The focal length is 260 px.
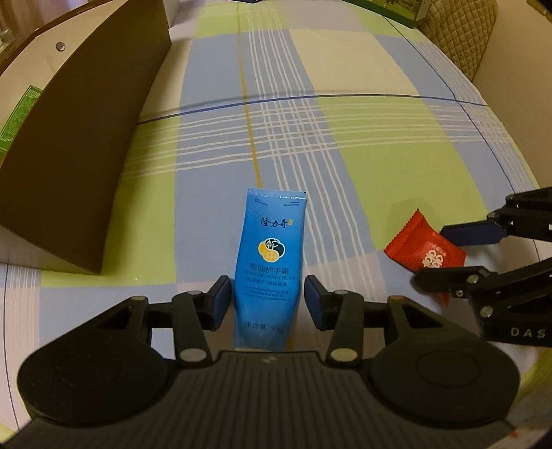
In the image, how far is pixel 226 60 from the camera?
10.82 inches

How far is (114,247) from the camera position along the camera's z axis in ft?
0.587

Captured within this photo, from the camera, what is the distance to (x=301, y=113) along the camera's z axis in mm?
237

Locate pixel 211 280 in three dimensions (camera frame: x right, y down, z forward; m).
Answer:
(-0.041, 0.042, 0.171)

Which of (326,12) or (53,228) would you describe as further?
(326,12)

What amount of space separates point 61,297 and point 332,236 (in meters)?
0.232

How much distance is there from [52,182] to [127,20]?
177 mm

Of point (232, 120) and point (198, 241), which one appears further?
point (232, 120)

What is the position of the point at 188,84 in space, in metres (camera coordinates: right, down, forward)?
(-0.095, -0.155, 0.257)

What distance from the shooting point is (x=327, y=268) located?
0.174m

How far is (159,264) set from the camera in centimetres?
17.5

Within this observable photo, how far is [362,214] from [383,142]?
8.5cm

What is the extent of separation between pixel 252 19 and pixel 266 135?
0.911 ft

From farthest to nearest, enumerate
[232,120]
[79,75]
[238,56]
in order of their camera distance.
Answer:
1. [238,56]
2. [232,120]
3. [79,75]

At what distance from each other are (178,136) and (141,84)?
89 mm

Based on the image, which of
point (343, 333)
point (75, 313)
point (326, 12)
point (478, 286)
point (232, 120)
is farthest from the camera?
point (326, 12)

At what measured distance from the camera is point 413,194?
200 mm

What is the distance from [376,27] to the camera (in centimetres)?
33.7

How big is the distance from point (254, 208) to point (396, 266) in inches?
4.49

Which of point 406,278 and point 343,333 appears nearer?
point 343,333

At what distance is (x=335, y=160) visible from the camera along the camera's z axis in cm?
21.4

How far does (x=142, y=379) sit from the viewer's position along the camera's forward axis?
1.87 inches

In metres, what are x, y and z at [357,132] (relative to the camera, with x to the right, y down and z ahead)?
(0.083, -0.084, 0.228)
